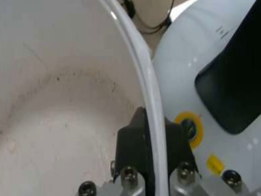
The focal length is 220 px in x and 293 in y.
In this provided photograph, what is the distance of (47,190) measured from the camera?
0.658 ft

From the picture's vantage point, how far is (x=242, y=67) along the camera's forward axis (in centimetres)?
58.0

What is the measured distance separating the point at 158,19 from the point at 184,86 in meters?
0.514

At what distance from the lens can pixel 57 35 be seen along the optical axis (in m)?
0.196

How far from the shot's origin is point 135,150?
0.111 meters

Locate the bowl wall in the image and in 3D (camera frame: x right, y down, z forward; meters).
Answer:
(27, 75), at (-0.104, -0.016, 0.216)

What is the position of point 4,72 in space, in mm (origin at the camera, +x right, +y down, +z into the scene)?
(-124, -19, 211)

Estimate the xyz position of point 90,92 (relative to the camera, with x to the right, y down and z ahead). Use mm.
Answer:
(-38, -3, 206)

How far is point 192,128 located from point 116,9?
482 millimetres

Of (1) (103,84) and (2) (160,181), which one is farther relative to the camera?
(1) (103,84)

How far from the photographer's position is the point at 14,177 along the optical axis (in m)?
0.207

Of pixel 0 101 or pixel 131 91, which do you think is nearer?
pixel 131 91

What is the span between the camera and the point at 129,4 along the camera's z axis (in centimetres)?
107.0

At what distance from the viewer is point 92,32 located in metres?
0.178

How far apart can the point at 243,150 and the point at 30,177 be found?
1.684ft

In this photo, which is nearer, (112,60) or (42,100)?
(112,60)

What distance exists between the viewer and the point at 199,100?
61.2 cm

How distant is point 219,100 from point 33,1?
0.534m
